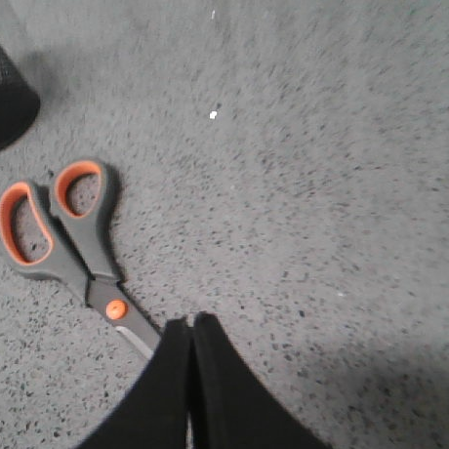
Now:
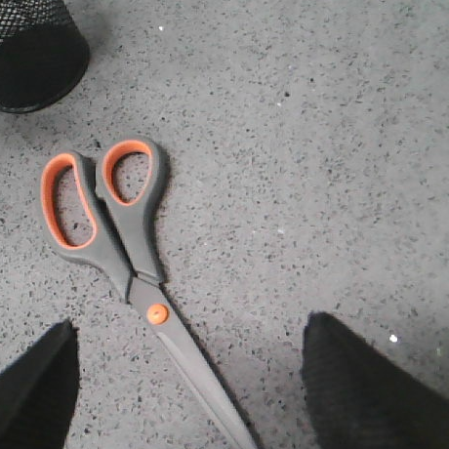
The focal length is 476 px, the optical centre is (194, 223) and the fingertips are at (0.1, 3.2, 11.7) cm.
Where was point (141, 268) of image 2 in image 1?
[97, 270]
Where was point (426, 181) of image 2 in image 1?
[349, 154]
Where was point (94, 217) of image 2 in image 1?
[49, 233]
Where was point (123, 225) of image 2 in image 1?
[78, 236]
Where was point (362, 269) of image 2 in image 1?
[303, 238]
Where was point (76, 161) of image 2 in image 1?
[30, 188]
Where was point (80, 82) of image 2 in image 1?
[32, 125]
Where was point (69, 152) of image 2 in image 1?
[23, 181]
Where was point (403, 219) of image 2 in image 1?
[334, 189]
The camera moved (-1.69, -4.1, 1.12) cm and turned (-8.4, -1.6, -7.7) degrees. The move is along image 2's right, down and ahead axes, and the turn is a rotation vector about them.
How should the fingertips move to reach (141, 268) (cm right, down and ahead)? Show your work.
In image 1: (97, 270)
Lens distortion: small
Without the rotation = (97, 270) rotated by (8.4, 1.6, 7.7) degrees = (110, 188)
Disparity in y = 188 - 268 = -80 px
Pixels from centre = 188 - 223 = -35 px
Depth = (focal length · move down - pixels from centre · move ahead) / disparity = (476 · (-4.1) - (-35) · 1.12) / (-80) = (-1951.6 - (-39.2)) / (-80) = -1912.4 / (-80) = 23.9 cm
Right of the camera = (x - centre x) · depth / focal length = (141 - 194) · 23.9 / 476 = -2.7 cm
Down from the camera = (y - centre y) · depth / focal length = (268 - 223) · 23.9 / 476 = 2.3 cm
Offset = (right, down, depth) - fingertips = (-2.7, 2.3, 23.9) - (0.1, 3.2, 11.7) = (-2.8, -0.9, 12.2) cm
Between the fingers? no
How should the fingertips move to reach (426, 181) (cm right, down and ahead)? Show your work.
In image 1: (349, 154)
Lens distortion: small
Without the rotation = (349, 154) rotated by (8.4, 1.6, 7.7) degrees = (382, 103)
Disparity in y = 103 - 181 = -78 px
Pixels from centre = 103 - 223 = -120 px
Depth = (focal length · move down - pixels from centre · move ahead) / disparity = (476 · (-4.1) - (-120) · 1.12) / (-78) = (-1951.6 - (-134.4)) / (-78) = -1817.2 / (-78) = 23.3 cm
Right of the camera ≈ 11.2 cm
Down from the camera ≈ -2.0 cm
Offset = (right, down, depth) - fingertips = (11.2, -2.0, 23.3) - (0.1, 3.2, 11.7) = (11.1, -5.2, 11.6) cm
Between the fingers? no
